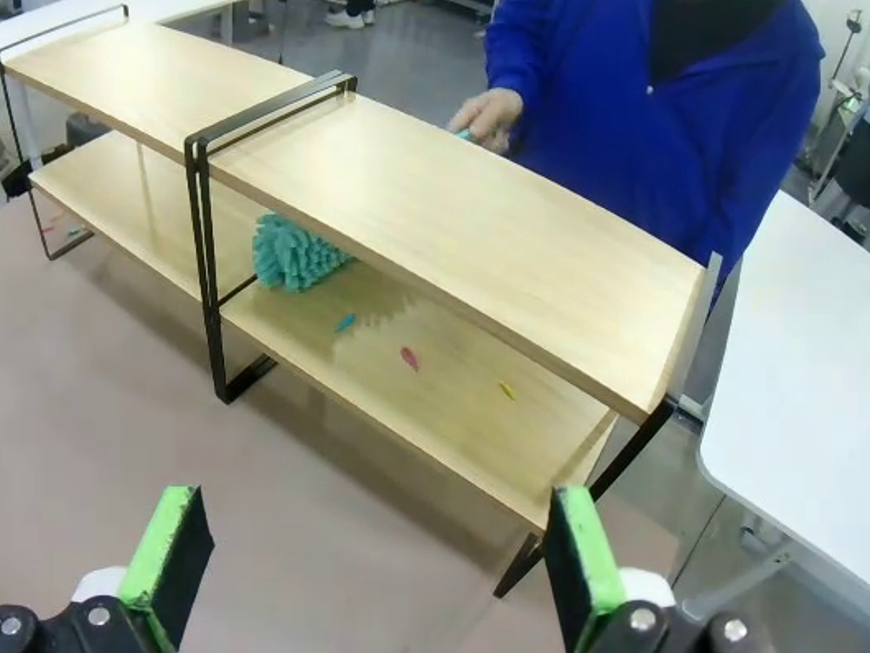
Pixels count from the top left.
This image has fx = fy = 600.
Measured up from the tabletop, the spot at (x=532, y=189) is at 33.6 centimetres.
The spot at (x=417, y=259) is 33.8 centimetres above the tabletop.
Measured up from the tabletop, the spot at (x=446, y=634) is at 0.0 centimetres.
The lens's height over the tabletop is 60.7 centimetres.
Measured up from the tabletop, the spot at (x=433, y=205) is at 33.8 centimetres.
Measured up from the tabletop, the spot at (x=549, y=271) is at 33.7 centimetres.
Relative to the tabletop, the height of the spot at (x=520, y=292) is 33.8 centimetres.
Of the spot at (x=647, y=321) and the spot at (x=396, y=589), the spot at (x=647, y=321) is higher.
